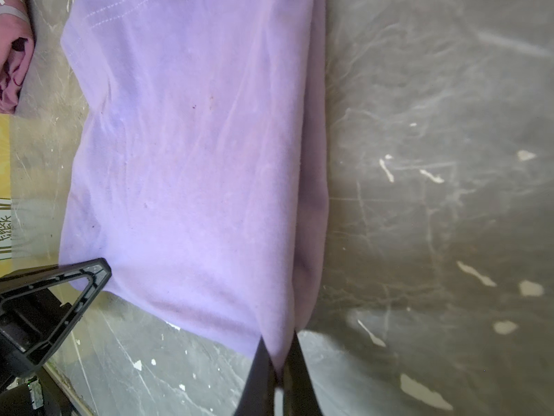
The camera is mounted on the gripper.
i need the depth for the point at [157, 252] It's about 15.5 centimeters away.
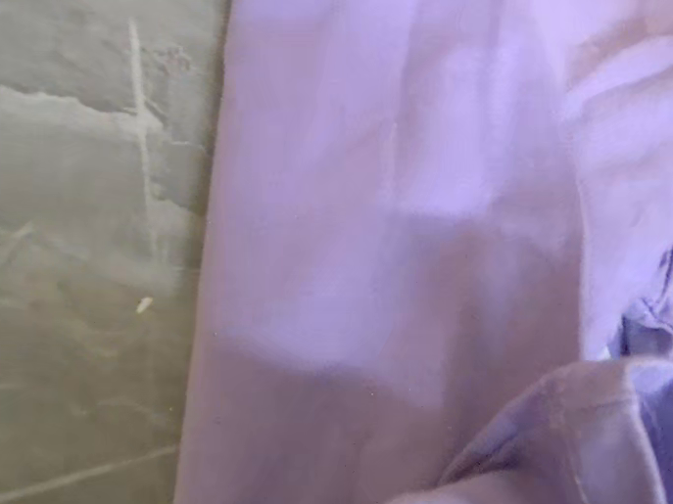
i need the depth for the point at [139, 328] It's about 13.4 centimeters away.
